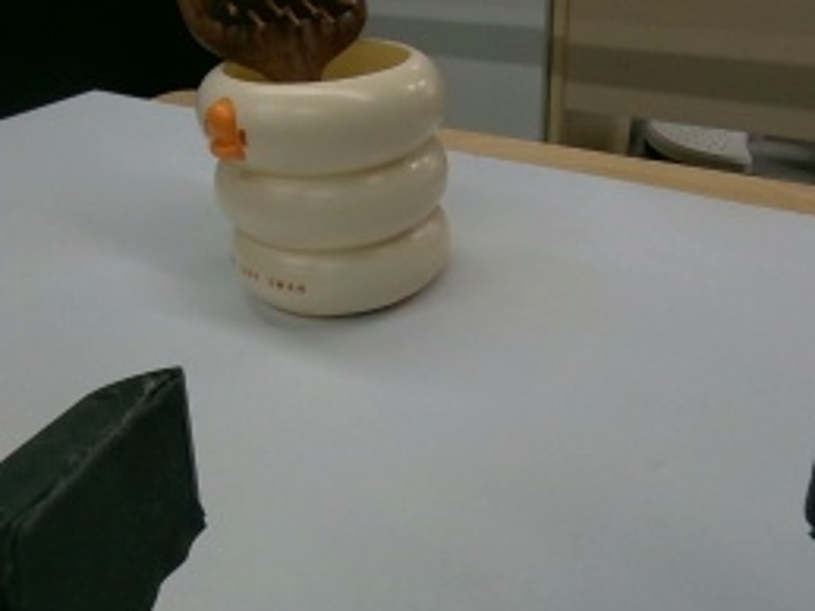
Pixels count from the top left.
The camera is separated from the cream holder by 26 centimeters.
The segment joining the wooden hairbrush at (275,23) and the cream holder at (331,171) has a length of 7 centimeters.
For the cream holder, the width is 10 centimeters.
